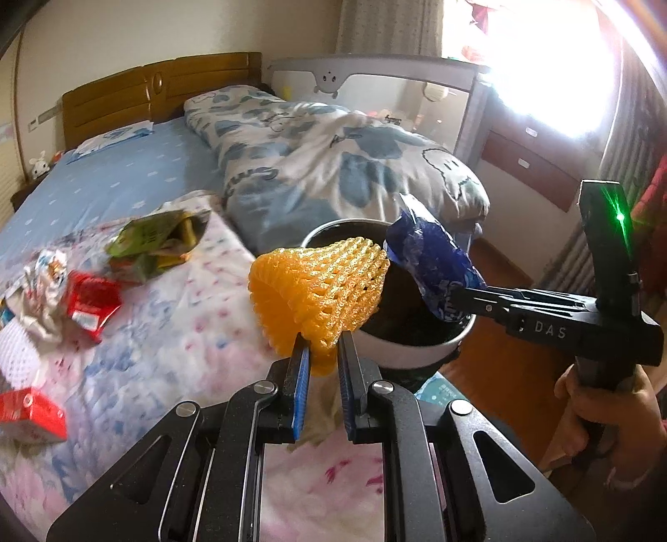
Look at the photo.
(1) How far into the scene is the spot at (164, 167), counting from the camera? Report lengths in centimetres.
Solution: Roughly 73.7 cm.
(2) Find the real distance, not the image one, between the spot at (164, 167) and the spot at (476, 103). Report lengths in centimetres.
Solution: About 107.1 cm apart.
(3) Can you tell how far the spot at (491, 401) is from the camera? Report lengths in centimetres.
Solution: Depth: 77.9 cm.
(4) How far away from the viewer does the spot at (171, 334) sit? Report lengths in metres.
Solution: 0.200 m.
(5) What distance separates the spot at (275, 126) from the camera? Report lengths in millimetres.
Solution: About 847 mm.
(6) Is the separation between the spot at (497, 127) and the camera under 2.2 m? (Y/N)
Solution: Y
